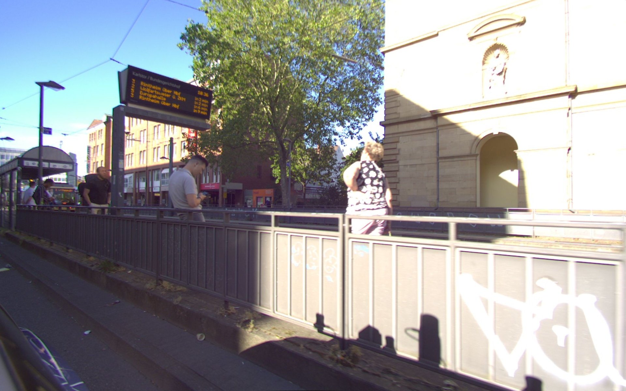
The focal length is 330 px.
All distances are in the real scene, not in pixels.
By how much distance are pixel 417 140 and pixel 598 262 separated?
12.3 meters

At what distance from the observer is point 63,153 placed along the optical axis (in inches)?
481

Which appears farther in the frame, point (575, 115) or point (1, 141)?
point (1, 141)

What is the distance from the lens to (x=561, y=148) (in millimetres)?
14334

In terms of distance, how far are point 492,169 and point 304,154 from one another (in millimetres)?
19347

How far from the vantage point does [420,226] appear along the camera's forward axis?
12836 millimetres

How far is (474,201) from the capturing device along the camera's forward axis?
1664 centimetres

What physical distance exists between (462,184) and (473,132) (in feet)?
8.77

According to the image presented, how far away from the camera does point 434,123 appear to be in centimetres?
1834

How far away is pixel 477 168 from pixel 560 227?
291 inches

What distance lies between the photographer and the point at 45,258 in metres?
7.33

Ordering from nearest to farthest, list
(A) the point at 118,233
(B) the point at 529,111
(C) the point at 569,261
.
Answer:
(A) the point at 118,233, (C) the point at 569,261, (B) the point at 529,111

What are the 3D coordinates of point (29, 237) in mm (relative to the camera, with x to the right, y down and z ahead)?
(-7945, 1204, 9285)

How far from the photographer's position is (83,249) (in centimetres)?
615

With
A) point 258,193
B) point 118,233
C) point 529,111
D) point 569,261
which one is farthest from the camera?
point 258,193

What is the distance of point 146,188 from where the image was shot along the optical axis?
166 ft

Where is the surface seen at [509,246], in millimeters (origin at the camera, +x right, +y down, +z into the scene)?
(5526, 1393, 8927)

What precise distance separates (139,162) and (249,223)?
4199 centimetres

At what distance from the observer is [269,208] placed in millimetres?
2724

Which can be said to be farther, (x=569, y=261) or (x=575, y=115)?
(x=575, y=115)

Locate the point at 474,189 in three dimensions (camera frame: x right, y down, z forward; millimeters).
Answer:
(8539, -267, 16687)

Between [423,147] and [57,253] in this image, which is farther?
[423,147]

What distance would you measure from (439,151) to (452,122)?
63.8 inches
